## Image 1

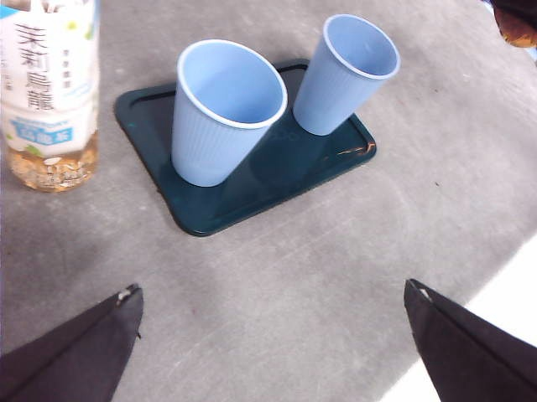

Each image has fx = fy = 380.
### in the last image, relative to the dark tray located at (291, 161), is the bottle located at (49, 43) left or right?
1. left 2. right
1. left

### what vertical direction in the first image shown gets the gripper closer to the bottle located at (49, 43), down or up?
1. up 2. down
1. up

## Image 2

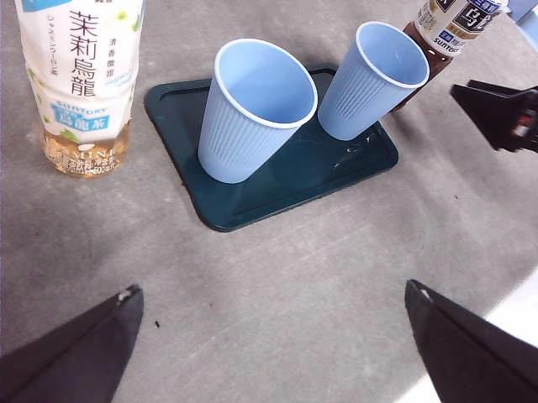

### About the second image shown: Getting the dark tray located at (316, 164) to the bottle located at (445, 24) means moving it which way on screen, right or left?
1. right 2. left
1. right

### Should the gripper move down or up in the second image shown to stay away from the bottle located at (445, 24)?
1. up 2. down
2. down

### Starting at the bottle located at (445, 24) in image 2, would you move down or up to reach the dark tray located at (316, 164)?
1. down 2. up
1. down

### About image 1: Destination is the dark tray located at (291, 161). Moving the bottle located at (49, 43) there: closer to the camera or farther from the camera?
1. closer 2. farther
2. farther

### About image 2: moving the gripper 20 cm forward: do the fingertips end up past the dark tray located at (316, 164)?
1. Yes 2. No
2. No

